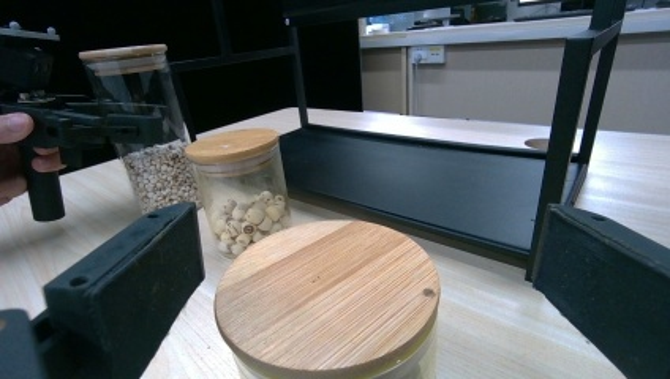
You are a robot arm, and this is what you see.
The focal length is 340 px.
Comparing how far the surface at (429, 59) and the surface at (463, 302) are from the camera, the farther is the surface at (429, 59).
From the camera's viewpoint, the closer of the surface at (29, 86) and the surface at (237, 206) is the surface at (237, 206).
The z-distance from the camera to the surface at (441, 133) is 546 millimeters.
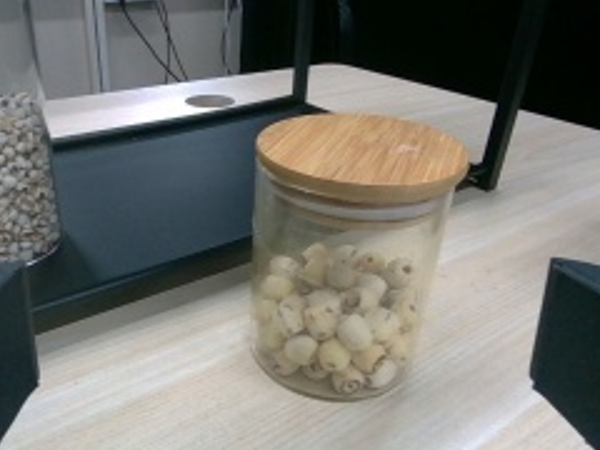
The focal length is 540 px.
Comparing how far the surface at (146, 341) and the surface at (258, 443) are from the camera, the farther is the surface at (146, 341).
From the camera's viewpoint, the closer of the surface at (78, 416) and the surface at (548, 176) is the surface at (78, 416).
The z-distance from the camera to the surface at (28, 188) is 229 millimeters.
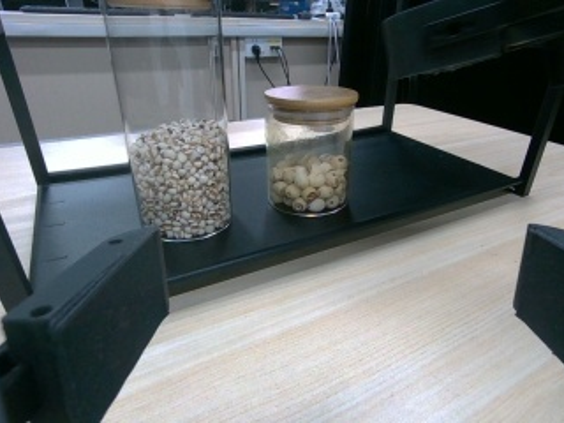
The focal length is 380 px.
Comparing how far the surface at (319, 296) and the surface at (104, 133) are from the camera, the farther is the surface at (104, 133).
From the camera's viewpoint, the closer of the surface at (298, 145) and the surface at (108, 277) is the surface at (108, 277).
The z-distance from the camera to the surface at (115, 66) is 224 millimeters.
